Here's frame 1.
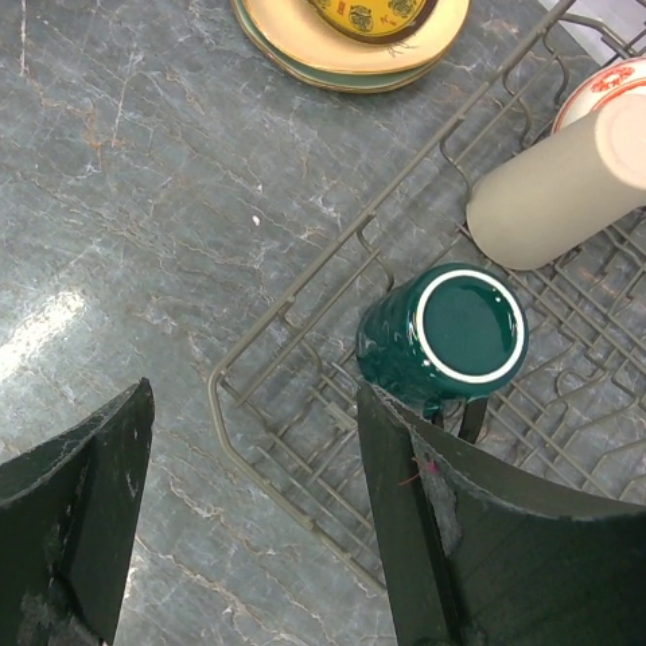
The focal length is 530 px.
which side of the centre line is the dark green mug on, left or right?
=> right
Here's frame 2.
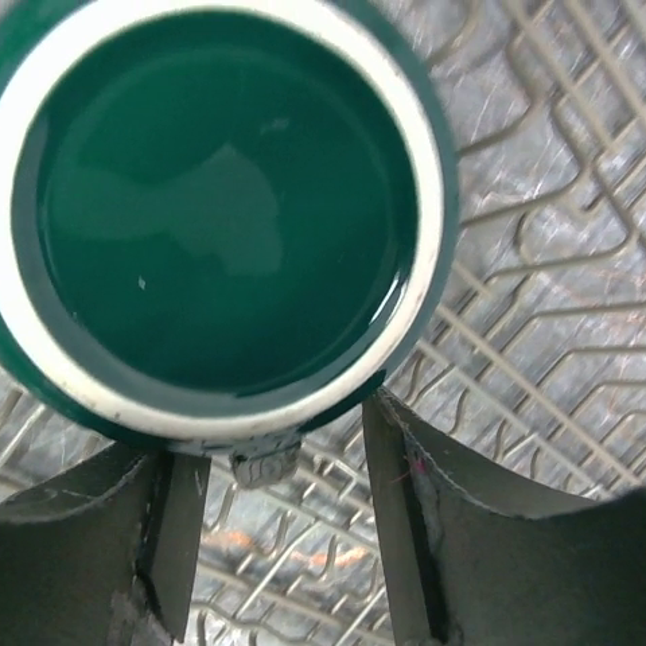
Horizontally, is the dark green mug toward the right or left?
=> left
